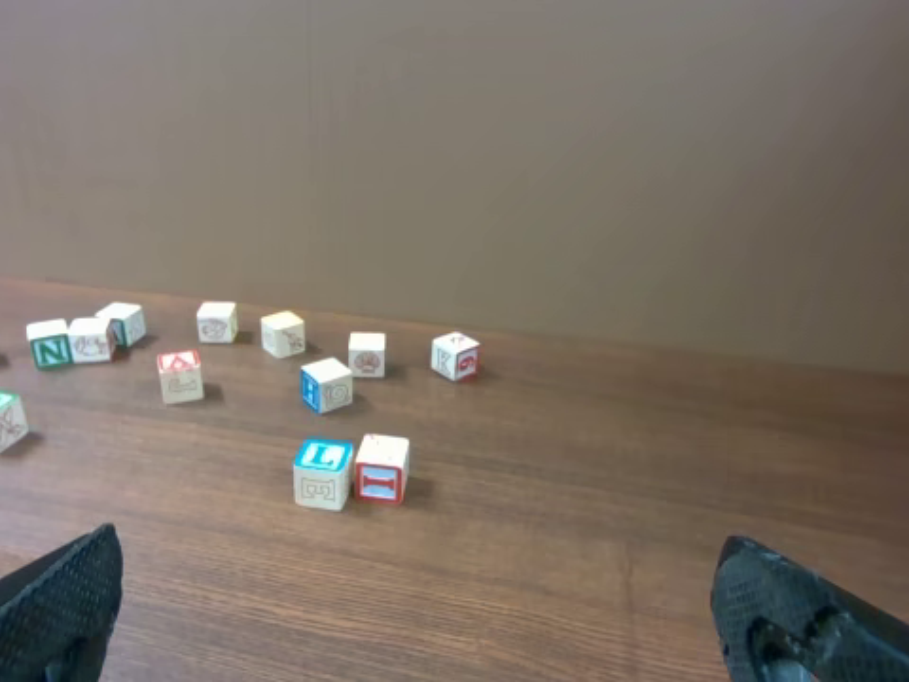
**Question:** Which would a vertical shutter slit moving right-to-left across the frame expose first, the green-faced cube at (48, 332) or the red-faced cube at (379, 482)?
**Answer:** the red-faced cube

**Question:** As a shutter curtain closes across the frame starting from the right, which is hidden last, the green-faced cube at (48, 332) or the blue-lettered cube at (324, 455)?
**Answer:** the green-faced cube

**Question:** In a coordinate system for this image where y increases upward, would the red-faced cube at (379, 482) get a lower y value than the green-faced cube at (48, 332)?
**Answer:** yes

